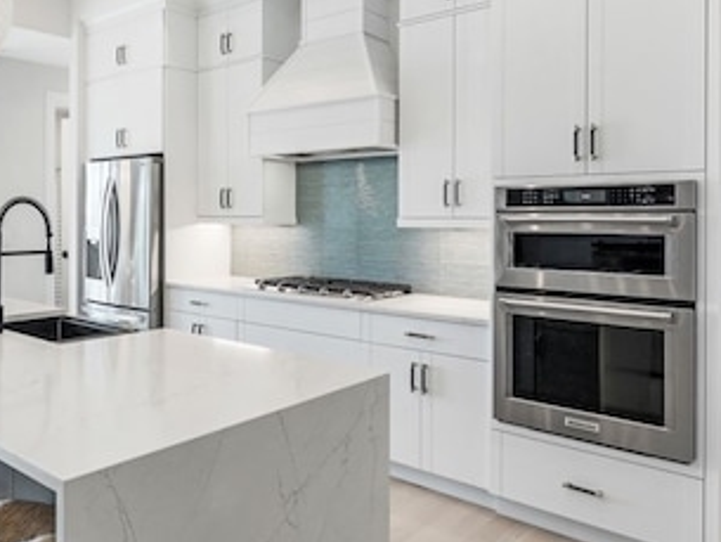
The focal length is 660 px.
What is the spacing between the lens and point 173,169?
4.24 metres

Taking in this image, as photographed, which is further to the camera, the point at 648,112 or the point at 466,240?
the point at 466,240

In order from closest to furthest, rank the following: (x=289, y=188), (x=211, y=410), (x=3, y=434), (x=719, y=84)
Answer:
(x=3, y=434), (x=211, y=410), (x=719, y=84), (x=289, y=188)

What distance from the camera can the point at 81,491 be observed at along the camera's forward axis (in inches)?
45.0

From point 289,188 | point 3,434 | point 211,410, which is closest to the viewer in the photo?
point 3,434

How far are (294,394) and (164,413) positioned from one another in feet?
1.14

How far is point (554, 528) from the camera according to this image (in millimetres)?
2974

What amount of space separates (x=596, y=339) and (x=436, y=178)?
113cm

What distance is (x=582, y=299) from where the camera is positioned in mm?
2742

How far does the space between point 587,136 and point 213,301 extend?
232 centimetres

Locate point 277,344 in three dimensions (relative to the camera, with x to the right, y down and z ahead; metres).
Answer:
(-0.48, 0.40, 3.72)

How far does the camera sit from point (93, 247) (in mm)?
4500

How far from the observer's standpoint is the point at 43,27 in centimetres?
456

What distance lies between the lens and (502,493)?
3.02 metres

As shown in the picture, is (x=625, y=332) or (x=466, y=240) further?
(x=466, y=240)

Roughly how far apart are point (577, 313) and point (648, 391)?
1.18 feet

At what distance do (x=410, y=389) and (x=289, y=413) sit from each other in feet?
5.81

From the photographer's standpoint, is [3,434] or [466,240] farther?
[466,240]

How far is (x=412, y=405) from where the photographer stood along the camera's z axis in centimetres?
332

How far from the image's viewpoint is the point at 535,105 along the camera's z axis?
281 centimetres

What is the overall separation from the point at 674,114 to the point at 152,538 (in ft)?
7.32

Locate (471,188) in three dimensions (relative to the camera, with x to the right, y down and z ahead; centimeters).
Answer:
(52, -41, 332)

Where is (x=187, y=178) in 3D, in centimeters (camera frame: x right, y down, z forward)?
(-118, -63, 434)
